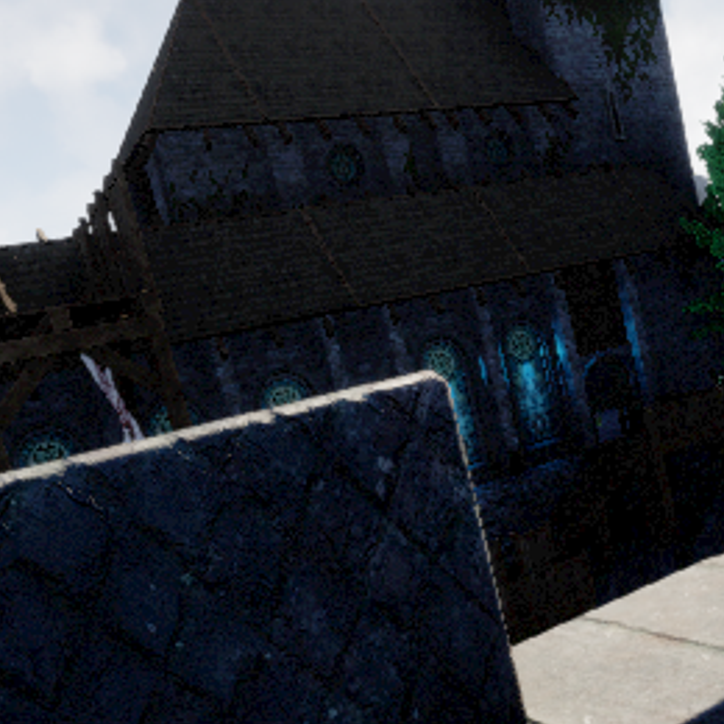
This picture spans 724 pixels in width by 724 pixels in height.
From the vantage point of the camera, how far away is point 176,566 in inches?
76.9

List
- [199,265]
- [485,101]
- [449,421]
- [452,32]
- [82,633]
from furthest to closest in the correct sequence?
[452,32] → [485,101] → [199,265] → [449,421] → [82,633]

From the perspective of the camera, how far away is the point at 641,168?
32.6m

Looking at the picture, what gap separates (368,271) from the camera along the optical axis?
25.9 m

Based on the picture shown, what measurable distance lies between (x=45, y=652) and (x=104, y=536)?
10.2 inches

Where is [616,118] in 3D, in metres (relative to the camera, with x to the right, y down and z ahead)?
(9.77, -9.07, 34.25)

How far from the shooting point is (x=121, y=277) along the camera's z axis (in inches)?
694

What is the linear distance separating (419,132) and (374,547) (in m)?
29.6

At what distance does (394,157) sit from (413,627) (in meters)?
28.6

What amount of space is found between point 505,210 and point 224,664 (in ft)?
92.4

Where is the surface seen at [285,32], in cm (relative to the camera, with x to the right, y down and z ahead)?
(-226, -1045, 3086)

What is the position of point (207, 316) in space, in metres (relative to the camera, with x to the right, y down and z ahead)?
(-3.80, -1.05, 23.55)

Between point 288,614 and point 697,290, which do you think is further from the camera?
point 697,290

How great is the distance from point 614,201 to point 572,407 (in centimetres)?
771

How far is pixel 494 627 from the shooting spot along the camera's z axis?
7.42 ft

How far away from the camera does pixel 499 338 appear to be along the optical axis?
2738cm

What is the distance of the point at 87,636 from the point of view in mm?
1862

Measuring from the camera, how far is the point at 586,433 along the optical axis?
2790cm

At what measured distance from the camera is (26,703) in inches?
70.8

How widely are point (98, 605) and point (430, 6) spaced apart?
34984 mm

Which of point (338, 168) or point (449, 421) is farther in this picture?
point (338, 168)

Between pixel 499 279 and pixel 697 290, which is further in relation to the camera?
pixel 697 290

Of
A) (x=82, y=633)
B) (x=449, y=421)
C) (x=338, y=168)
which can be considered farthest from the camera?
(x=338, y=168)
